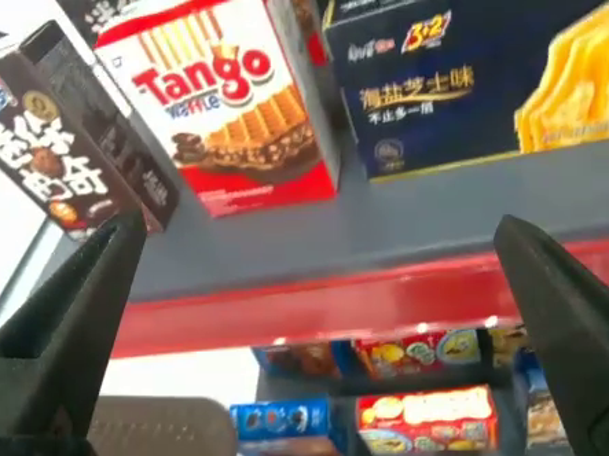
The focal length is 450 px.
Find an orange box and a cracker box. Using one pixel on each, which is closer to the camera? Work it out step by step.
Orange box: pixel (426, 420), depth ≈ 50.8 cm
Cracker box: pixel (481, 81), depth ≈ 23.3 cm
Compare the depths: 23.3 < 50.8
Closer: cracker box
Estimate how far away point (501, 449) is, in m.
0.530
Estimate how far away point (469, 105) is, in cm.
24.4
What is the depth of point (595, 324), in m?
0.086
